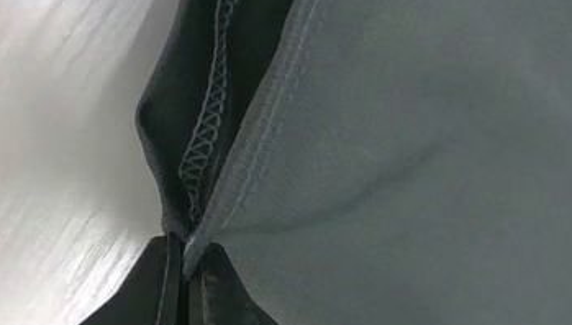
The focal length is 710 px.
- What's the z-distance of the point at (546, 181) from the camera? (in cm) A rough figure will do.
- around 22 centimetres
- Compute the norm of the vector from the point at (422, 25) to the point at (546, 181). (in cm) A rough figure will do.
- around 7 centimetres
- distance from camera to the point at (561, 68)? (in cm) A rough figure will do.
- around 22 centimetres
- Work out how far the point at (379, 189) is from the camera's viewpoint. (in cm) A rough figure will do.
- around 20 centimetres
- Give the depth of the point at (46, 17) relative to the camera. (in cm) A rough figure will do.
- around 15 centimetres
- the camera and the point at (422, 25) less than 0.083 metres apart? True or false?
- false
